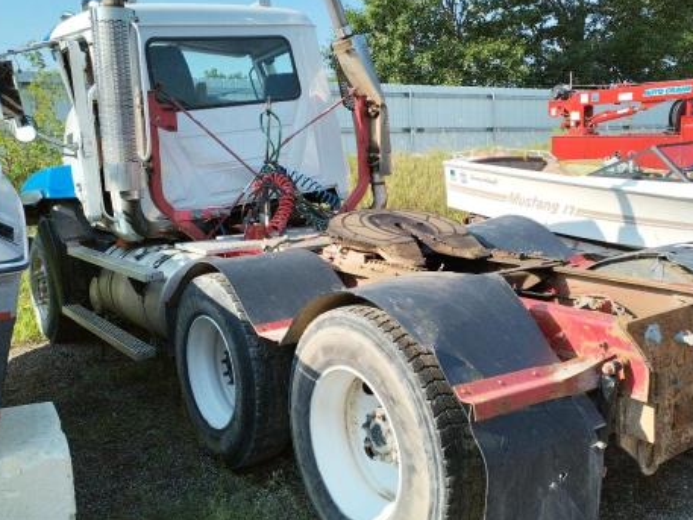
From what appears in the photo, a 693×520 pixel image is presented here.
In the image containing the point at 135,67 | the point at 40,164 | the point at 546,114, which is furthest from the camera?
the point at 546,114

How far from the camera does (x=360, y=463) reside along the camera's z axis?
300 cm

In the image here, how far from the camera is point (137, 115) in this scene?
4605mm

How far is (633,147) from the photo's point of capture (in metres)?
9.99

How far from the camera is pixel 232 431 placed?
3554 millimetres

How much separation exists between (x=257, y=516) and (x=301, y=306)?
938 mm

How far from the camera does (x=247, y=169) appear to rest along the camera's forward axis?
17.0 ft

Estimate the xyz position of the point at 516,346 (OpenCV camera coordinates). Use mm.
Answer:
(617, 313, 2617)

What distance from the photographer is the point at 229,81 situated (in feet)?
17.3

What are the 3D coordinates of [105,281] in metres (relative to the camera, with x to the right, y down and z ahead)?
(-1.78, 0.15, 5.52)

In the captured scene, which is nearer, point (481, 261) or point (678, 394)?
point (678, 394)

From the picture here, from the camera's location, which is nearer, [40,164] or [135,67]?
[135,67]

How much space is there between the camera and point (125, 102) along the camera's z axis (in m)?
4.55

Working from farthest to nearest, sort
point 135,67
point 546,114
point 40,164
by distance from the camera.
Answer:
point 546,114 > point 40,164 > point 135,67

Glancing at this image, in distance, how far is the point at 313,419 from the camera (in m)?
3.02

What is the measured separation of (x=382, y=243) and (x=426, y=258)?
0.40m

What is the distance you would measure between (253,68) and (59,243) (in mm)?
2199

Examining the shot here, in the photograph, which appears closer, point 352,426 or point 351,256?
point 352,426

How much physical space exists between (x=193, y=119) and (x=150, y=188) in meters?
0.58

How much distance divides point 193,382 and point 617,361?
233 cm

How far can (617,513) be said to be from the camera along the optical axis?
315 centimetres

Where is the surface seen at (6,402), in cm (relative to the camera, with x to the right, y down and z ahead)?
(-226, 95, 504)

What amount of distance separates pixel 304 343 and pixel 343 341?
0.29 m
